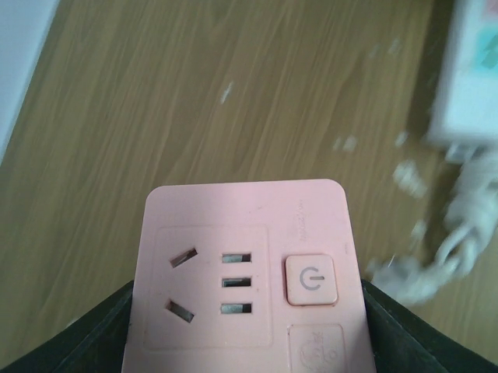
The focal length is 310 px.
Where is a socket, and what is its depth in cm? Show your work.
Pixel: (247, 287)
Edge pixels: (135, 276), (359, 276)
Apparent size = 359 - 135 = 224 px
Physical size ≈ 5.8 cm
Distance from the camera = focal length * physical size / apparent size = 310 * 5.8 / 224 = 8.0 cm
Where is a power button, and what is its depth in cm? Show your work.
Pixel: (310, 275)
Edge pixels: (309, 255), (312, 305)
Apparent size = sqrt((312 - 309)^2 + (305 - 255)^2) = 50 px
Physical size ≈ 1.2 cm
Distance from the camera = focal length * physical size / apparent size = 310 * 1.2 / 50 = 7.4 cm
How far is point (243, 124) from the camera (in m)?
0.28
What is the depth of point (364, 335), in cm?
7.1
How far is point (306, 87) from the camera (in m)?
0.27
